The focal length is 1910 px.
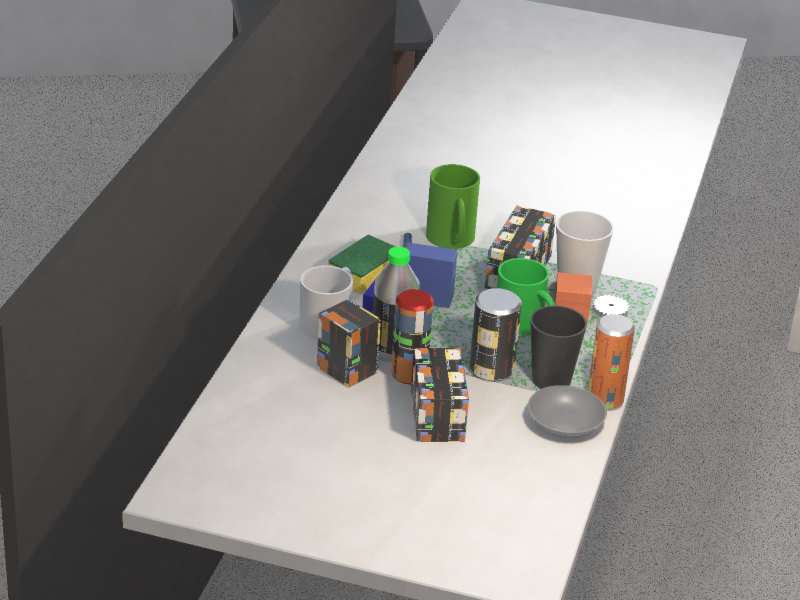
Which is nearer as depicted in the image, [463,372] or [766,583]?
[463,372]

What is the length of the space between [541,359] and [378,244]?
0.395 meters

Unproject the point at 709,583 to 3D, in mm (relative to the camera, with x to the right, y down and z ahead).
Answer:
(574, 526, 3545)

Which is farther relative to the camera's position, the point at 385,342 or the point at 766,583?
the point at 766,583

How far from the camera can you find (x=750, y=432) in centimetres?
394.1

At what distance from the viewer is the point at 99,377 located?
8.918 ft

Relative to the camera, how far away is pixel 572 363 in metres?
2.721

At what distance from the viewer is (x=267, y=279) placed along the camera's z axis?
3446mm

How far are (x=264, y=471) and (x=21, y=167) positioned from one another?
2312 millimetres

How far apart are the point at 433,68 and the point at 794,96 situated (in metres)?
1.937

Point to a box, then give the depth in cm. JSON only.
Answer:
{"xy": [434, 271], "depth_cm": 287.8}

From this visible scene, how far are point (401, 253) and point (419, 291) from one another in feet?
0.200

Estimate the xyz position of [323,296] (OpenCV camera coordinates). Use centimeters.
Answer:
(-11.1, -0.5, 277.7)

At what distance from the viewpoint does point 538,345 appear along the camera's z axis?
8.869ft

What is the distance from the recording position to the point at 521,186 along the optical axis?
127.20 inches

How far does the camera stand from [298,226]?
11.730 feet

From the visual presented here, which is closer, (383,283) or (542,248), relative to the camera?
(383,283)

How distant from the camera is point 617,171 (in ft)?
10.801
